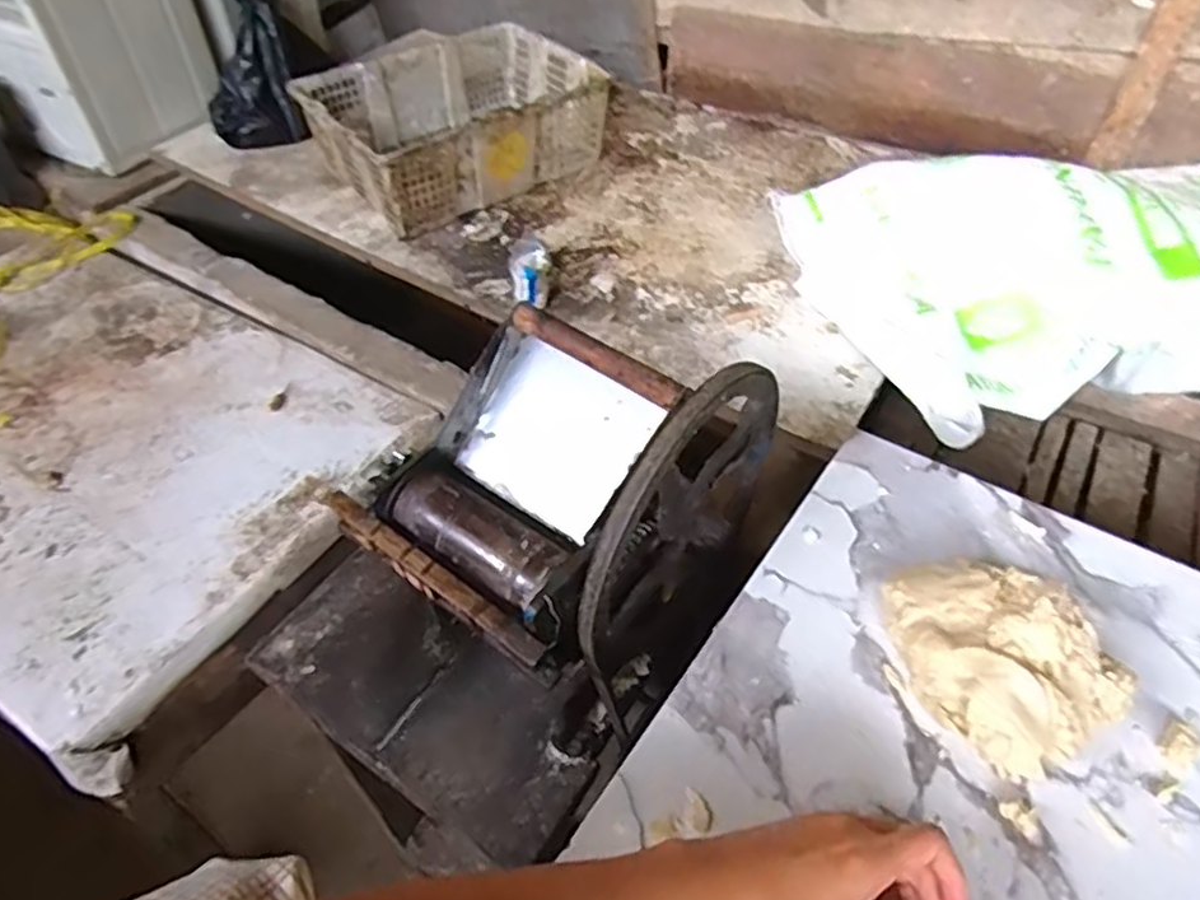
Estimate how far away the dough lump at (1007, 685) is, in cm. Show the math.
Endpoints: (915, 565), (1065, 761)
Real size ≈ 15.4 cm
Size in pixels = √((1065 − 915)² + (761 − 565)²) = 247 px
Focal length ≈ 770 px
Depth = focal length × real size ÷ size in pixels = 770 × 15.4 ÷ 247 = 48.0 cm
